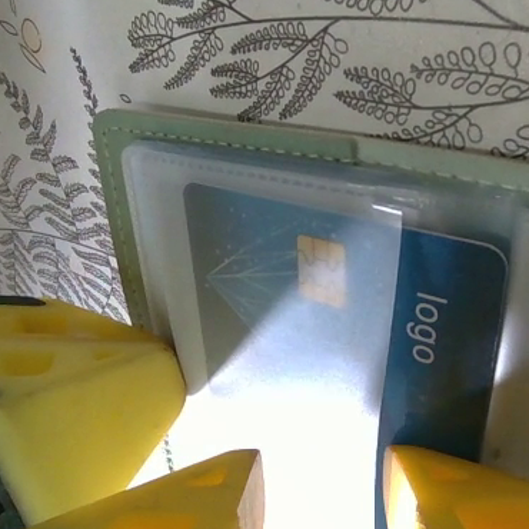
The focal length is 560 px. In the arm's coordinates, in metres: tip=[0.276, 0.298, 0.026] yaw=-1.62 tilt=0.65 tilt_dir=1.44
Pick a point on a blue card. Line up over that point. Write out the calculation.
Blue card: pixel (439, 335)
Where the gripper would land: (348, 454)
Offset right in the image ~ 0.017 m
Offset up in the image ~ 0.030 m
Image right, in the arm's axes = (cos(yaw), sin(yaw)) = (cos(-1.62), sin(-1.62)) = (-0.049, -0.999)
Image up, in the arm's axes = (-sin(yaw), cos(yaw)) = (0.999, -0.049)
Move = offset right * image right + offset up * image up = 0.017 * (-0.049, -0.999) + 0.030 * (0.999, -0.049) = (0.029, -0.018) m
Goal = tip + move = (0.276, 0.298) + (0.029, -0.018) = (0.305, 0.280) m
Distance to move = sqrt(0.029**2 + (-0.018)**2) = 0.034 m
Already lined up (within 0.02 m)? 0.034 >= 0.02, so no
